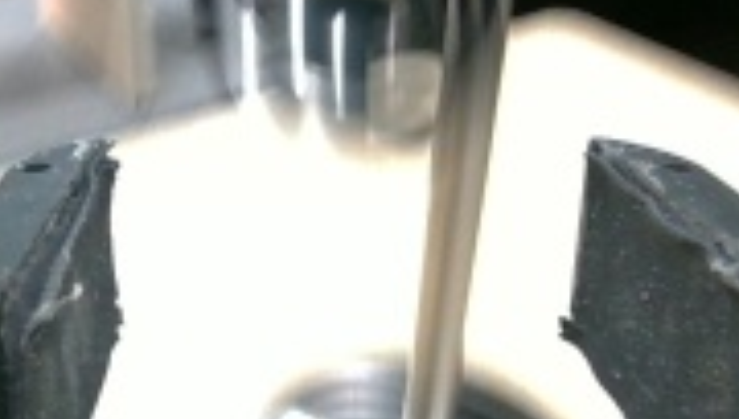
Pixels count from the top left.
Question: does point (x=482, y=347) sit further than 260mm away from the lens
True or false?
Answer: true

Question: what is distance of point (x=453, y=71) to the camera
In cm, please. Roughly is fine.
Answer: 26cm

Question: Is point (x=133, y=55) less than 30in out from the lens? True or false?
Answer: false

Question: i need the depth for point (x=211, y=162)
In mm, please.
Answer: 562mm

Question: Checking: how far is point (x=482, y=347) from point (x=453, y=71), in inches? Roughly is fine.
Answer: 8in

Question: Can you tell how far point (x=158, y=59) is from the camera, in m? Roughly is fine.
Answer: 2.22m

